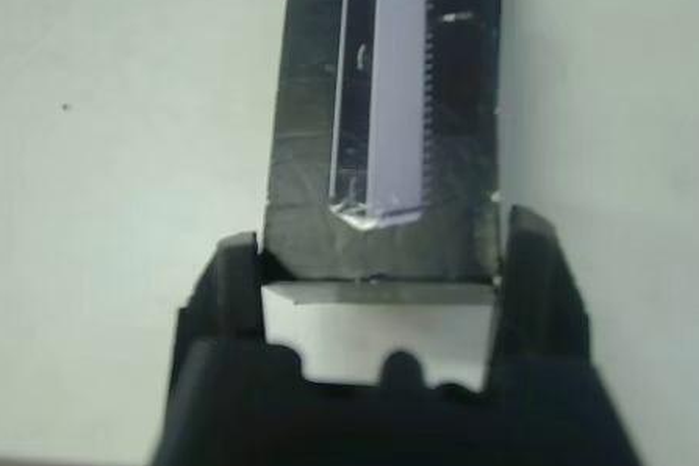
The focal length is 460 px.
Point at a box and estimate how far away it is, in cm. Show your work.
Position in the image: (383, 200)
Edge pixels: (278, 94), (496, 96)
Size in the image = √((496 − 278)² + (96 − 94)²) = 218 px
True size ≈ 5.3 cm
Depth = focal length × true size ÷ size in the image = 460 × 5.3 ÷ 218 = 11.2 cm
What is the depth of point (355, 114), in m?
0.11
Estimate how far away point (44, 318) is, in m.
0.17
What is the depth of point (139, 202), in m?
0.17
